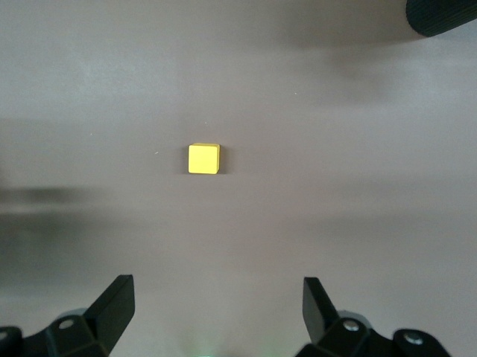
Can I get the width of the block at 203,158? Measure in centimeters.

5.7 centimeters

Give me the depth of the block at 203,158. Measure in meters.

0.512 meters

